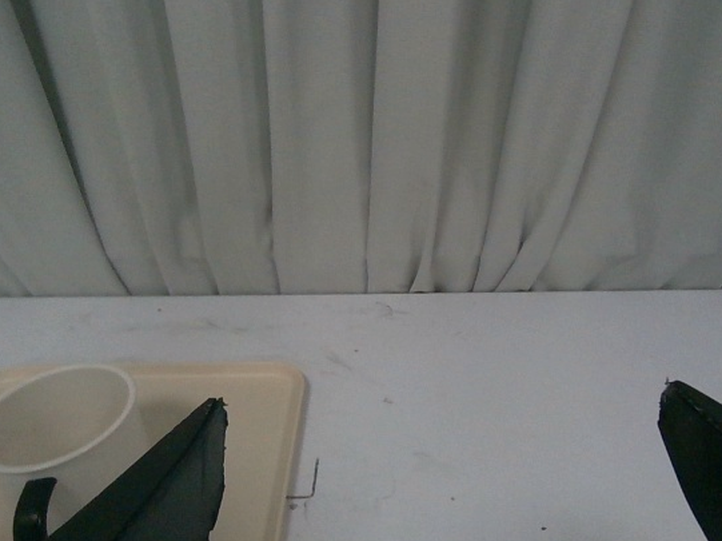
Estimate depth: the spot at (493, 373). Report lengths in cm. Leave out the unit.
51.7
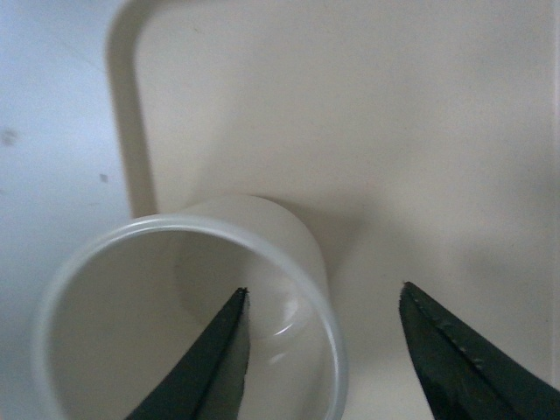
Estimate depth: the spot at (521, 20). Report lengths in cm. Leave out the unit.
15.6
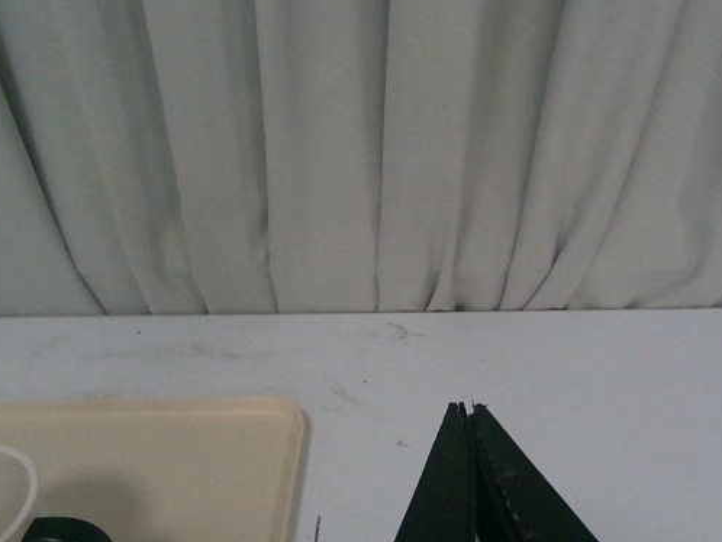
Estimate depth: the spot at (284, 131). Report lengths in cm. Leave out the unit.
47.2
